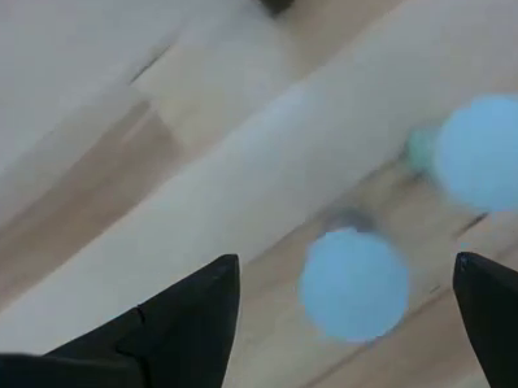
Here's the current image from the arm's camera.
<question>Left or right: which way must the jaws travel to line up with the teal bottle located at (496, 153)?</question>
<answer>right</answer>
